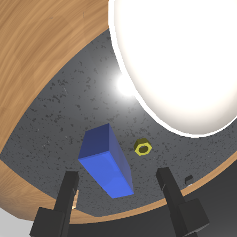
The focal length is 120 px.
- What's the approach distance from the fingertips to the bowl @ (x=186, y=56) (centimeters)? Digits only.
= 2.4
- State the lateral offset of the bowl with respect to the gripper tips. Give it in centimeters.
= right: 6.7
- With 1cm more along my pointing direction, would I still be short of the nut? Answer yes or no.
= yes
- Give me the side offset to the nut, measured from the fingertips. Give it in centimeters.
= right: 3.4
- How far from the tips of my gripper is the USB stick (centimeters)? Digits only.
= 17.9
